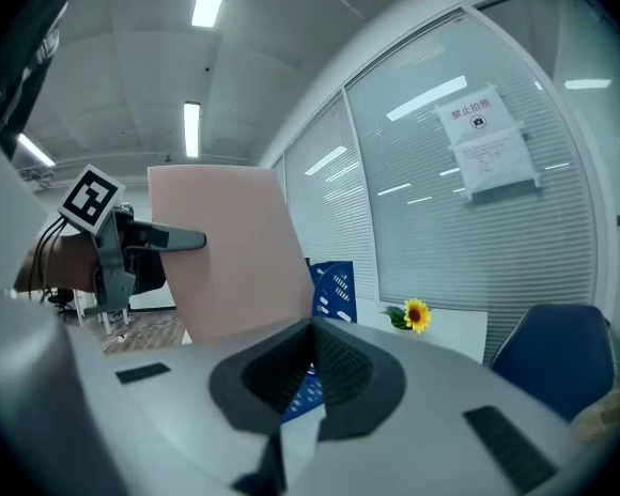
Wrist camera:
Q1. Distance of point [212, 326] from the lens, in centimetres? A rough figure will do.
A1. Close to 20 cm.

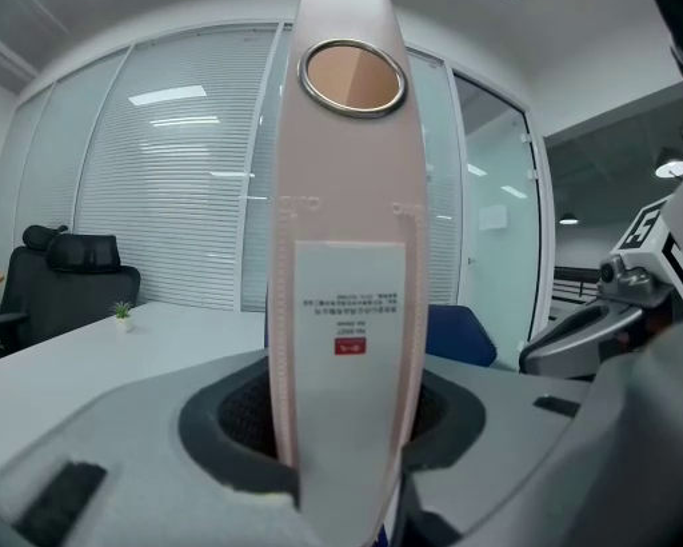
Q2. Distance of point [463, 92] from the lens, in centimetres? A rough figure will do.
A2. Close to 102 cm.

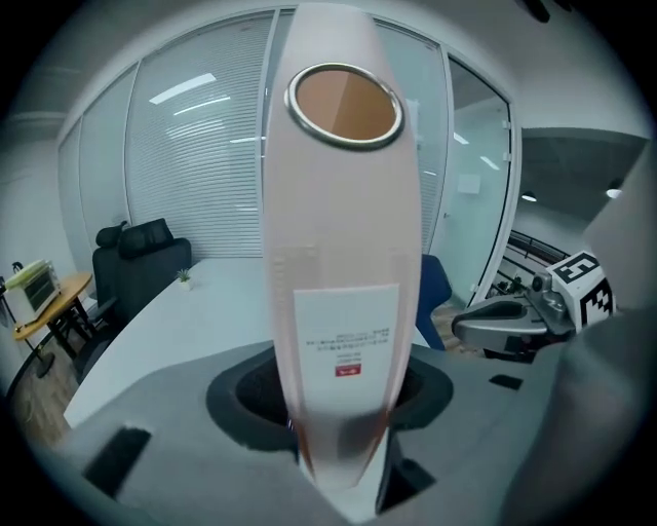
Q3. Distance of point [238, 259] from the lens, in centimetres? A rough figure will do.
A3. Close to 82 cm.

